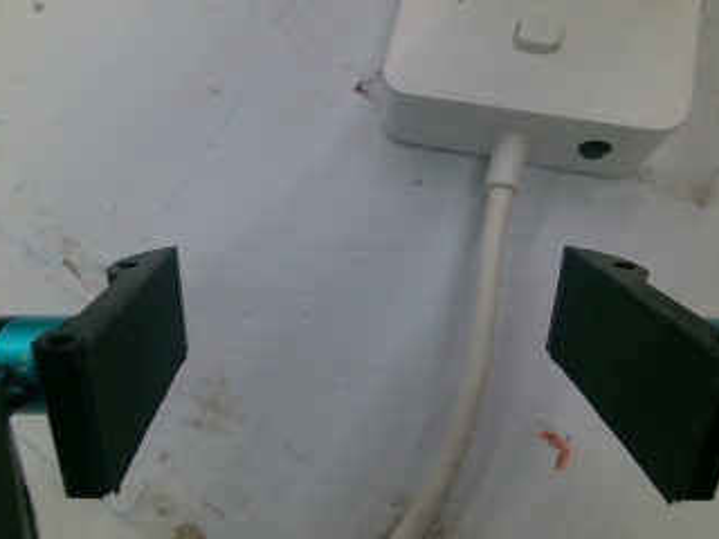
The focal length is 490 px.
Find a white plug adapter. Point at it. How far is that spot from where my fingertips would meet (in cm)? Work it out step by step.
Where the fingertips would meet: pixel (365, 301), depth ≈ 11.4 cm
White plug adapter: pixel (567, 72), depth ≈ 14.1 cm
Ahead = object depth − fingertip depth = 14.1 − 11.4 = 2.7 cm
Right of the fingertips ≈ 6.1 cm
Down from the fingertips ≈ -6.5 cm
Total distance = √(ahead² + right² + down²) = √(2.7² + 6.1² + (-6.5)²) = 9.3 cm
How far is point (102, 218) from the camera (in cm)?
18.4
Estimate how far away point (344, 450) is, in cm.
15.0
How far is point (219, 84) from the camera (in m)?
0.19
